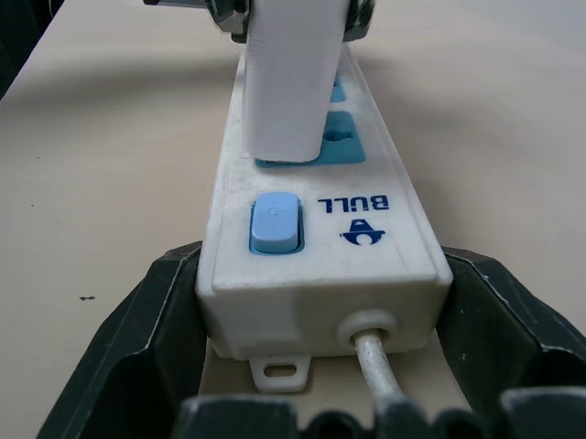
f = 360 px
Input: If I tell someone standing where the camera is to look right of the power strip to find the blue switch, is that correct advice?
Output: No
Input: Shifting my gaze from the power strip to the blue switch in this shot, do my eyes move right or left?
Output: Left
